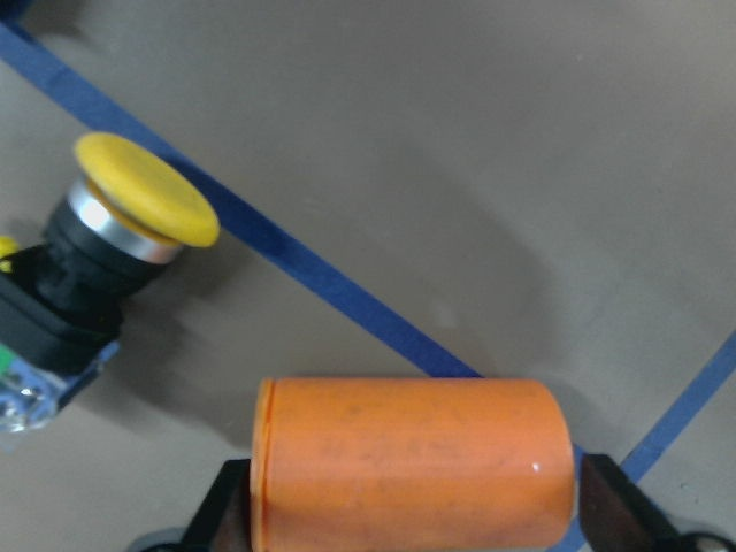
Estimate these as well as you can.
In a horizontally flipped copy of this photo, which side would the yellow button at (133, 178) be on compared with the smooth orange plastic cylinder at (366, 465), left or right?
=> right
To set a cup at the far right of the pair in the image, next to which object should it go, the yellow button at (133, 178) or the smooth orange plastic cylinder at (366, 465)?
=> the smooth orange plastic cylinder
If the robot must leave behind whichever item appears nearer the bottom of the photo, which of the yellow button at (133, 178) or the smooth orange plastic cylinder at (366, 465) does it take?
=> the yellow button
